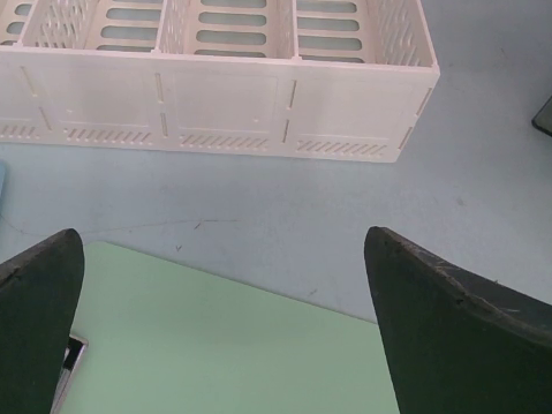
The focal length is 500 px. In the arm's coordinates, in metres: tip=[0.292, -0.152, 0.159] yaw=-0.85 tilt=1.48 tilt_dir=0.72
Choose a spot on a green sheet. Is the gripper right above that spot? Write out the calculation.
Green sheet: at (228, 370)
Going straight down, the gripper lands at: (215, 367)
Error right in the picture ≈ 0.007 m
Error up in the picture ≈ -0.002 m
Picture right, in the arm's axes = (cos(yaw), sin(yaw)) = (cos(-0.85), sin(-0.85)) = (0.660, -0.751)
Picture up, in the arm's axes = (-sin(yaw), cos(yaw)) = (0.751, 0.660)
Move = error right × picture right + error up × picture up = 0.007 × (0.660, -0.751) + (-0.002) × (0.751, 0.660) = (0.003, -0.007) m
New position = tip + move = (0.292, -0.152) + (0.003, -0.007) = (0.295, -0.159) m
Distance to move = √(0.003² + (-0.007)²) = 0.008 m
Lined up (within 0.02 m)? 0.008 < 0.02, so yes
